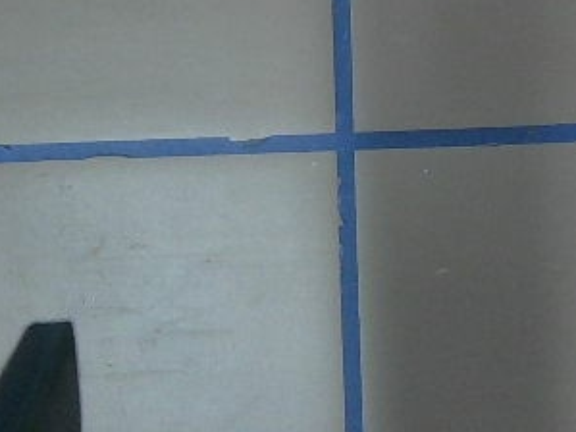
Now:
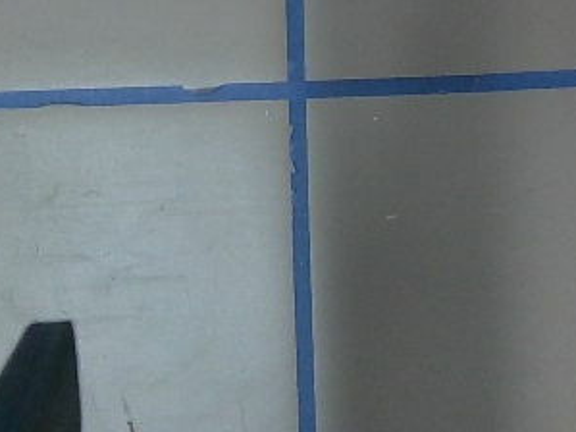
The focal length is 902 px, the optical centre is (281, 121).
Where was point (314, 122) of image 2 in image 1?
[363, 174]
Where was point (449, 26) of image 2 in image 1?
[501, 76]
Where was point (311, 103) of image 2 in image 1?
[359, 155]
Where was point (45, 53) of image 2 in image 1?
[91, 104]
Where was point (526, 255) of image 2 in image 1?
out of view
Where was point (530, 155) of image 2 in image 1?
out of view
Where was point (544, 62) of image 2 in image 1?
out of view
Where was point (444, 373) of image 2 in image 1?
out of view
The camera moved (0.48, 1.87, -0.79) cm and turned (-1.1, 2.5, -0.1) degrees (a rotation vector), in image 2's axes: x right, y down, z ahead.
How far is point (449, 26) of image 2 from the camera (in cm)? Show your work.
Same point in image 1: (501, 76)
Lens distortion: small
With the camera's turn undone = (501, 76) rotated by (1.1, -2.5, 0.1) degrees = (460, 59)
Shift in y = 59 - 26 = 33 px
Pixels from centre = 59 - 121 = -62 px
Depth = (focal length × move down - pixels from centre × move ahead) / shift = (902 × 1.87 - (-62) × (-0.79)) / 33 = (1686.74 - 48.98) / 33 = 1637.76 / 33 = 49.6 cm
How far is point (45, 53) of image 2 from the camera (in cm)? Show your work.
Same point in image 1: (91, 104)
Lens distortion: small
With the camera's turn undone = (91, 104) rotated by (1.1, -2.5, 0.1) degrees = (49, 86)
Shift in y = 86 - 53 = 33 px
Pixels from centre = 86 - 121 = -35 px
Depth = (focal length × move down - pixels from centre × move ahead) / shift = (902 × 1.87 - (-35) × (-0.79)) / 33 = (1686.74 - 27.65) / 33 = 1659.09 / 33 = 50.3 cm
